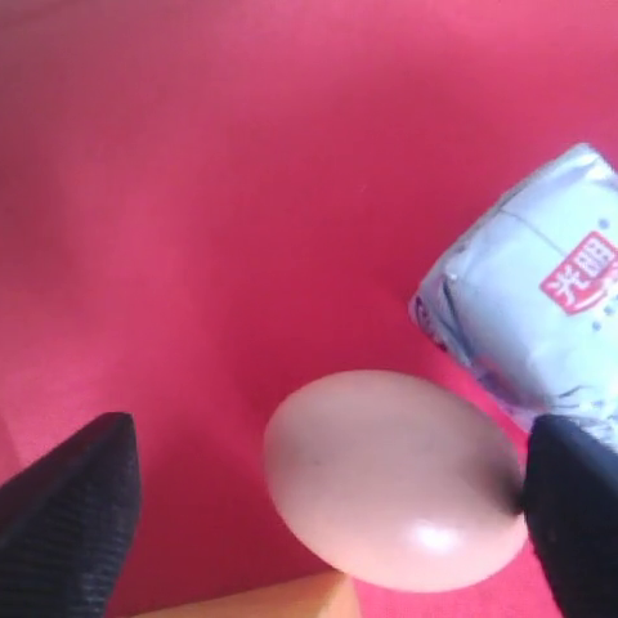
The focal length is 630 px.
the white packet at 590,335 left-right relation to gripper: right
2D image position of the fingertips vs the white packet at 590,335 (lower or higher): lower
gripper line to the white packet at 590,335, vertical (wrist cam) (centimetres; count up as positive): 2
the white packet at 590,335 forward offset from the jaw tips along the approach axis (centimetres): 1
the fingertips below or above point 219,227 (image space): below
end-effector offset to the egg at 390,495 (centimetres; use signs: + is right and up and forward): [1, -1, 0]
